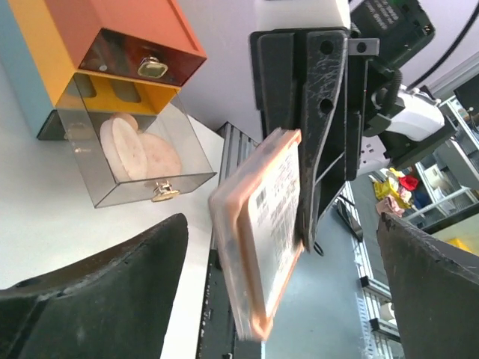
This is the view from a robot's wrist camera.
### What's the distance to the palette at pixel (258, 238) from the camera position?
around 0.115 metres

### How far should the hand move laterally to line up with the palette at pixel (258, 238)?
0.008 metres to the left

